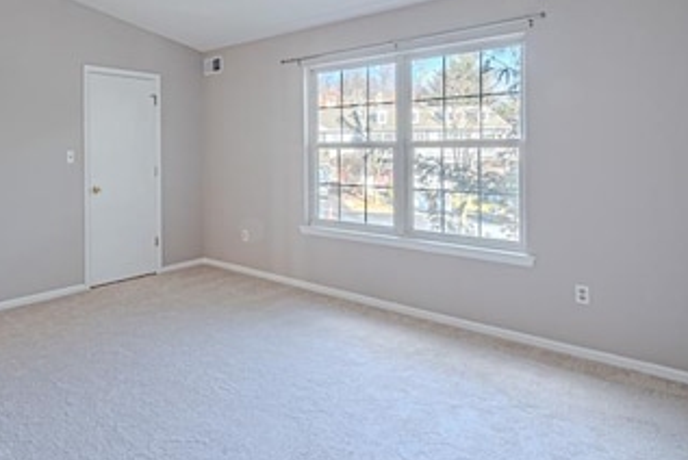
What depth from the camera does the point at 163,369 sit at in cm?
327

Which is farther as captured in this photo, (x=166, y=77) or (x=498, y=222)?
(x=166, y=77)

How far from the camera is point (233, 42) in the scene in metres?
5.31

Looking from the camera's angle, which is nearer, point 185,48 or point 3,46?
point 3,46

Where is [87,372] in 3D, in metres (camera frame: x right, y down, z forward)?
(-1.48, 0.81, 3.15)

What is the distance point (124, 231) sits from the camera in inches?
201

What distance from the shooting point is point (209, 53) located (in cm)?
558

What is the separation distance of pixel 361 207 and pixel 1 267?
2948mm

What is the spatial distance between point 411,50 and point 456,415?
2.54 m

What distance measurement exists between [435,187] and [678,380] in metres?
1.72

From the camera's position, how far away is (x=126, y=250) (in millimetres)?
5153

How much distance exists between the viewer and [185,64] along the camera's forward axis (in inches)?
215

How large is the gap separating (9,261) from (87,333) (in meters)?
1.07

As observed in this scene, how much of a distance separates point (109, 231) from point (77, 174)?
0.63 m

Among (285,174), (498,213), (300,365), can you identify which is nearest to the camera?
(300,365)

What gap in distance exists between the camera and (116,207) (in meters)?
5.00

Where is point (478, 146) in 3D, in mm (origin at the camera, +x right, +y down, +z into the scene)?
(874, -606, 4136)

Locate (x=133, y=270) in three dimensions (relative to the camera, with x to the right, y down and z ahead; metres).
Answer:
(-2.03, 0.38, 5.23)

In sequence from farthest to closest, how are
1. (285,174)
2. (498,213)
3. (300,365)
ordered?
(285,174), (498,213), (300,365)

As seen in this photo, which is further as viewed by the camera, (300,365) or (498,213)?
(498,213)

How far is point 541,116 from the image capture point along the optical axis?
12.6ft

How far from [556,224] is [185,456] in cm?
261

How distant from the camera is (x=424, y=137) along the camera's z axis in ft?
14.3
